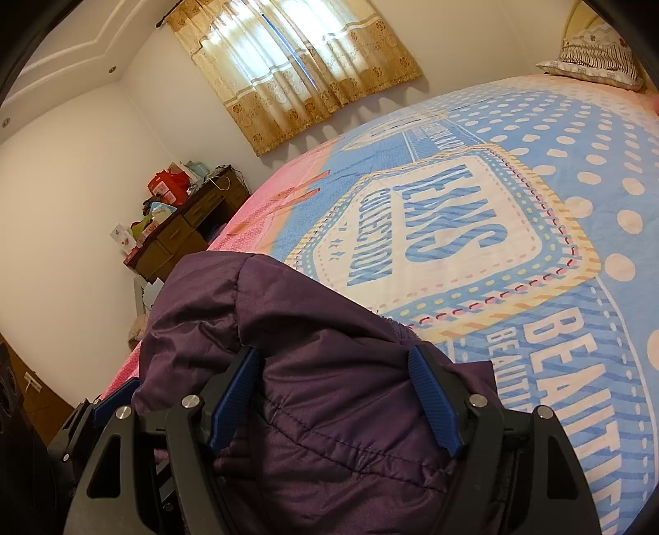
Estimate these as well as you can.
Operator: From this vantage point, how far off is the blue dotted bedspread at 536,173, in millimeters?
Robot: The depth is 176 mm.
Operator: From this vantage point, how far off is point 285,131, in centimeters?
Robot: 165.0 cm from the camera.
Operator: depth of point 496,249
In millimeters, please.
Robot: Looks like 152 mm.
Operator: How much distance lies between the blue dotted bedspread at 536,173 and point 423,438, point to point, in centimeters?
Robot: 25.9 cm
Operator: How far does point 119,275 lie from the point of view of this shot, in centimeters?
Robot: 136.9 cm.
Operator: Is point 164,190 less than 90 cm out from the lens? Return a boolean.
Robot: False
